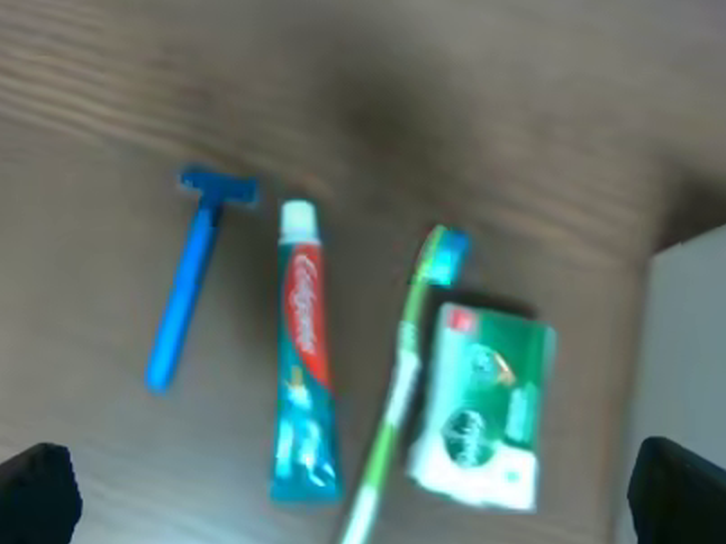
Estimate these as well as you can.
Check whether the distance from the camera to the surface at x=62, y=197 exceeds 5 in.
yes

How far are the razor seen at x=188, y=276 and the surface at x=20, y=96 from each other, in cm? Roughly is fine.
14 cm

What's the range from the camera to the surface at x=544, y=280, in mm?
329 mm

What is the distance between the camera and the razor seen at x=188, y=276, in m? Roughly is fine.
0.29 m

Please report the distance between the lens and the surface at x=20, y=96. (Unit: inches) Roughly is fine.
12 in

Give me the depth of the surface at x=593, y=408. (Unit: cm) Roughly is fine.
32 cm

